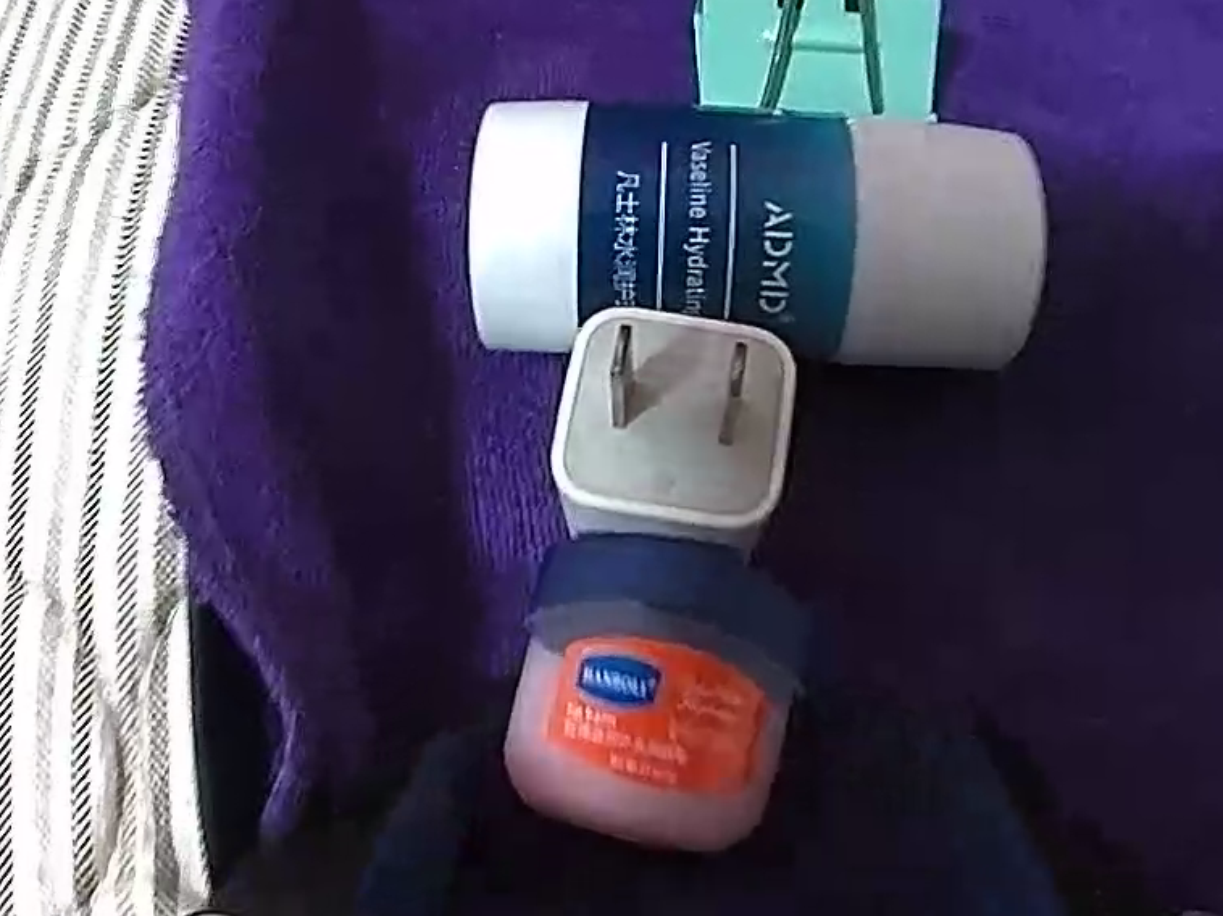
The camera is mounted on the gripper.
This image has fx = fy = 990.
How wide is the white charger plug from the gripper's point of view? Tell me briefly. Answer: About 0.027 meters.
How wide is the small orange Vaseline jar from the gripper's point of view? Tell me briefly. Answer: About 0.032 meters.
